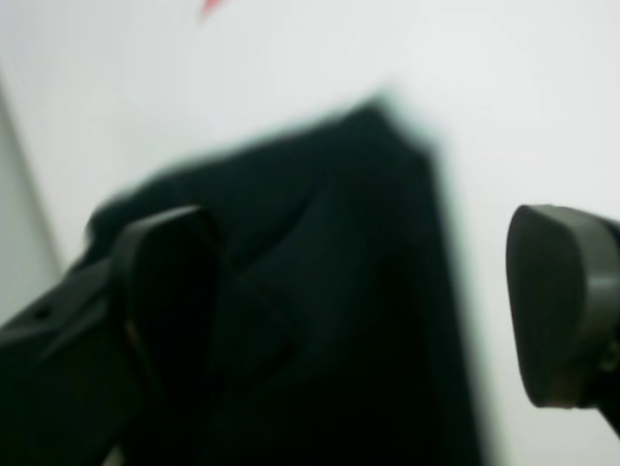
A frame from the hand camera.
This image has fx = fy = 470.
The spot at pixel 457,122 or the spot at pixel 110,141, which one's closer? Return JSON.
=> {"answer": "spot at pixel 457,122"}
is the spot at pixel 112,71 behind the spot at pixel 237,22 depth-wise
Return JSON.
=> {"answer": true}
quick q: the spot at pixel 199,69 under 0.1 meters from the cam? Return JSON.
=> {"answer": false}
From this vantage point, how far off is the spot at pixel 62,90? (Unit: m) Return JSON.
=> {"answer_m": 0.274}
